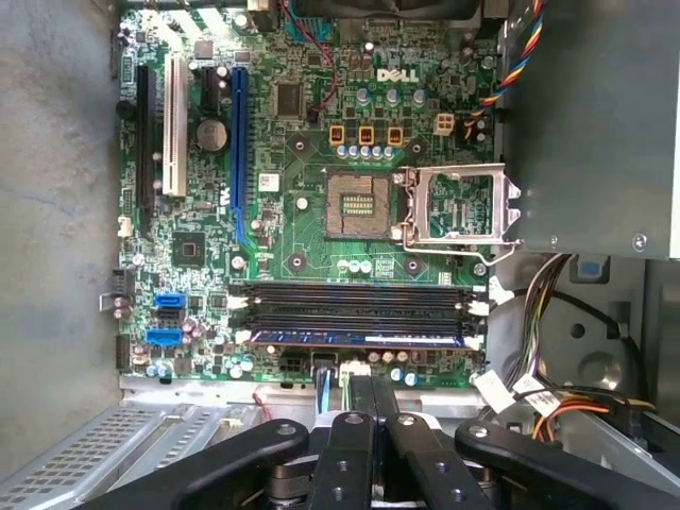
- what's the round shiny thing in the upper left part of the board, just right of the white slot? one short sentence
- It's a coin cell battery.
- Relative to the camera, is the point at [361, 337] nearer than point [616, 53]?
- nope
- point [345, 357] or point [200, 466] nearer to camera
Use a full sentence.
- Depth-wise, of point [345, 357] and point [200, 466], the nearer is point [200, 466].
- how about point [464, 117], is it farther than 50 cm from the camera
- nope
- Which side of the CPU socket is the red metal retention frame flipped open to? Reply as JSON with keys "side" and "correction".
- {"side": "right", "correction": "the frame is silver, not red"}
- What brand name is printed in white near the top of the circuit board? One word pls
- Dell
